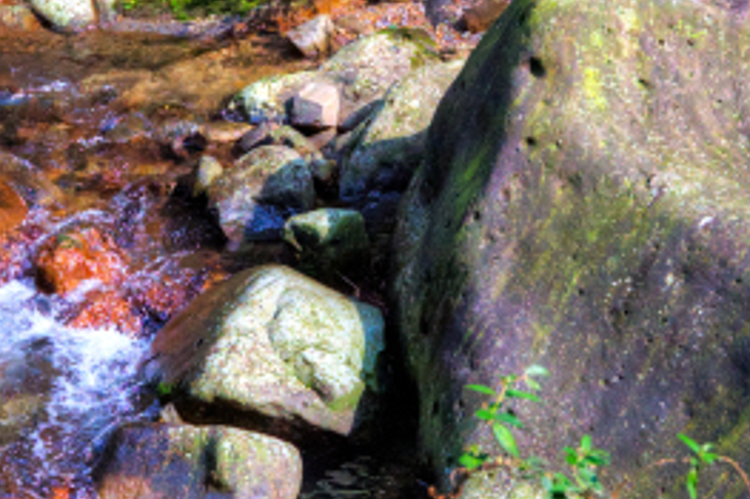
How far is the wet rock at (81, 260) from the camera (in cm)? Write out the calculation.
Edge pixels: (34, 262), (127, 262)
Real size ≈ 27.5 cm
Size in the image = 127 − 34 = 93 px
Focal length ≈ 1700 px
Distance = focal length × real size ÷ size in the image = 1700 × 27.5 ÷ 93 = 502.7 cm
